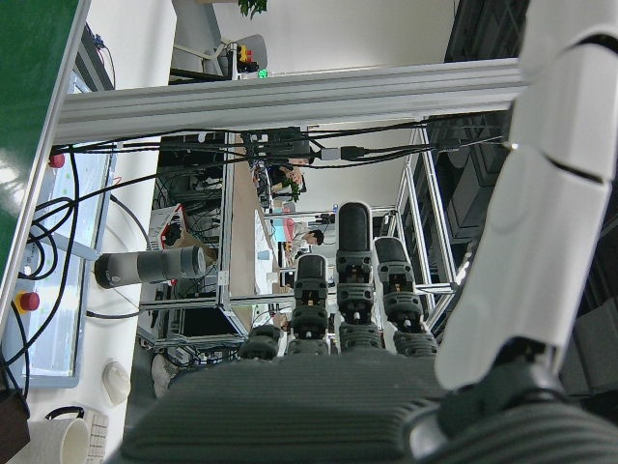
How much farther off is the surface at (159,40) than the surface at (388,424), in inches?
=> About 57.1 in
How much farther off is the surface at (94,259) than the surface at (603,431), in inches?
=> About 31.1 in
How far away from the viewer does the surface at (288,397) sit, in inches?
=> About 3.8 in
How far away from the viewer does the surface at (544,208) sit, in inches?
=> About 3.4 in
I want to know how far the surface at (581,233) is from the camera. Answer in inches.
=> About 3.4 in
